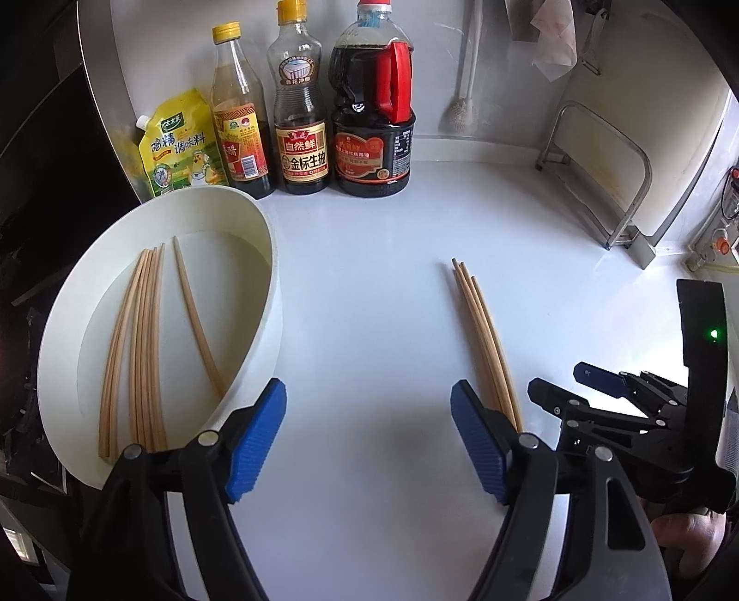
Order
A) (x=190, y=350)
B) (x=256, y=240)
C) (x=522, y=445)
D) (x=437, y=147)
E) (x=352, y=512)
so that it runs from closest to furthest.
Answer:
(x=522, y=445), (x=352, y=512), (x=190, y=350), (x=256, y=240), (x=437, y=147)

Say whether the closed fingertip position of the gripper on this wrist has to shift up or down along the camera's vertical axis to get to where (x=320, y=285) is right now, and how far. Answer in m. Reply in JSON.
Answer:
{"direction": "up", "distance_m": 0.058}

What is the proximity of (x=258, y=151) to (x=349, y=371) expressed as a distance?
0.907 ft

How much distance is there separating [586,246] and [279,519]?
1.578 feet

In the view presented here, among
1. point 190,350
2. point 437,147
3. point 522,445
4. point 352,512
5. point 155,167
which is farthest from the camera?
point 437,147

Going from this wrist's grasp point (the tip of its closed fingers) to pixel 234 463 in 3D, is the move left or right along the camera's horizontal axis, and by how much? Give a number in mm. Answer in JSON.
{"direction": "left", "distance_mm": 39}

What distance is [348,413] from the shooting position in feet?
0.67

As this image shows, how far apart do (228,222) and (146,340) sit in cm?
14.6

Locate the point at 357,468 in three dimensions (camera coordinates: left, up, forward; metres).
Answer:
(0.008, -0.113, 0.180)

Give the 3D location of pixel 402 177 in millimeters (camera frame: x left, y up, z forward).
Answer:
(-43, 168, 331)

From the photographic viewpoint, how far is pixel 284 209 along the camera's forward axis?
0.33 meters

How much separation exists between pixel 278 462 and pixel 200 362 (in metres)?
0.10

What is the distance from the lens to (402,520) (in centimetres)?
15.8

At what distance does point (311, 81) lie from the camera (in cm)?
22.6

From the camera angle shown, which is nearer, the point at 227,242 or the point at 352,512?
the point at 352,512

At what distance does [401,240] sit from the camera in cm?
30.1

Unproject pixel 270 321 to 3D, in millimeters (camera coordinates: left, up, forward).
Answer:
(58, -7, 162)

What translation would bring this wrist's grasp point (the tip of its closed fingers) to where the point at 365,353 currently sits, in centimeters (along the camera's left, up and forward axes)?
(0.3, -0.1, 9.9)

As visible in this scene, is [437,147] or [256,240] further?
[437,147]

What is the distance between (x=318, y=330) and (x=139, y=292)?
0.659 ft

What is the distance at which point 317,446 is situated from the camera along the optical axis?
0.19 metres

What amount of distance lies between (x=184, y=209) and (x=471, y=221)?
34.0 cm

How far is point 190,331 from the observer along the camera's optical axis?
21.0cm

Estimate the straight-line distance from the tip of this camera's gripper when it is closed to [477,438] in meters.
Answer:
0.06

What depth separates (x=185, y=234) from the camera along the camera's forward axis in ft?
0.90

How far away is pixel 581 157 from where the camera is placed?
1.032 ft
